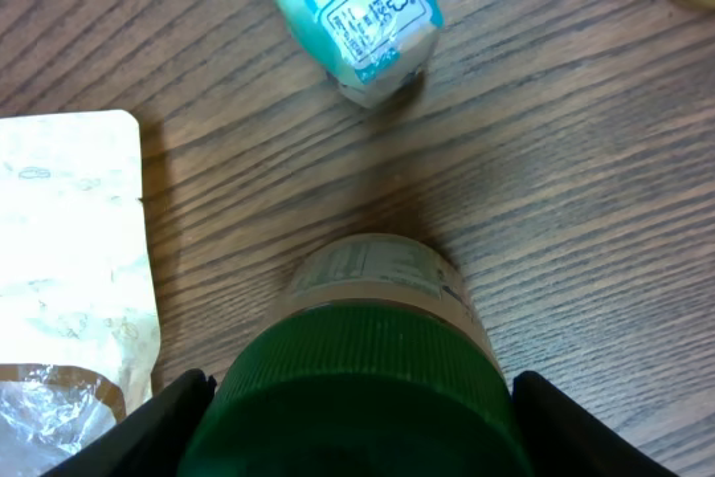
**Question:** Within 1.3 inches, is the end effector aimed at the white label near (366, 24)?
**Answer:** No.

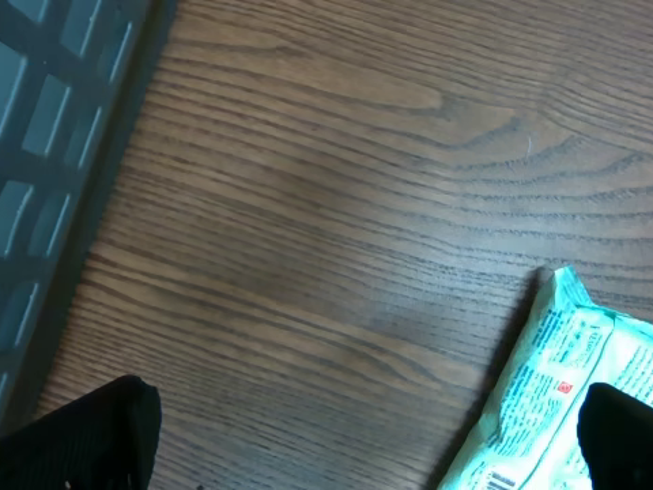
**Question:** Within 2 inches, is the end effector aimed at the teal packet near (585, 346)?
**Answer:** No.

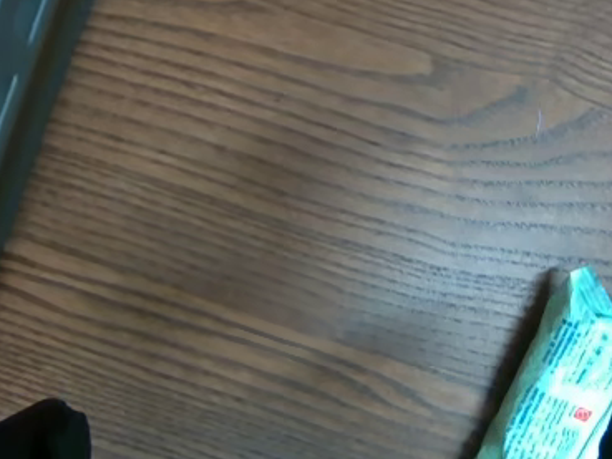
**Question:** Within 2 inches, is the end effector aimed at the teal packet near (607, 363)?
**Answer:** No.

